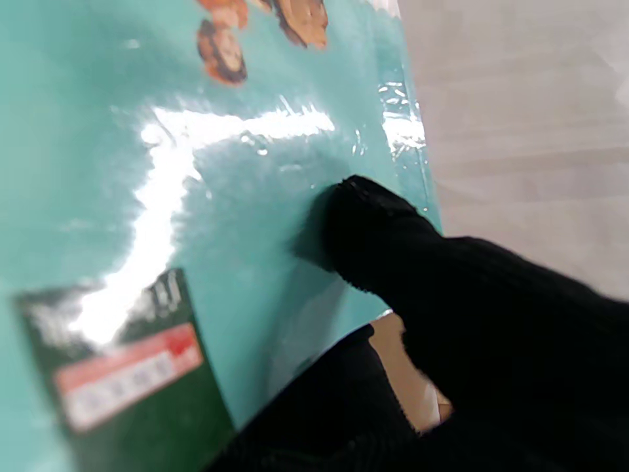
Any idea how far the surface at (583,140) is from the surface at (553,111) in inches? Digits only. 2.2
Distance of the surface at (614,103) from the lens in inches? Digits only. 18.5
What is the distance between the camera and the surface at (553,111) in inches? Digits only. 18.9
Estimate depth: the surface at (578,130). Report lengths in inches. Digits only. 18.9
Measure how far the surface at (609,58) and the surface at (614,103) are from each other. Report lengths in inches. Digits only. 2.3
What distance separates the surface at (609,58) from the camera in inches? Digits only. 18.1
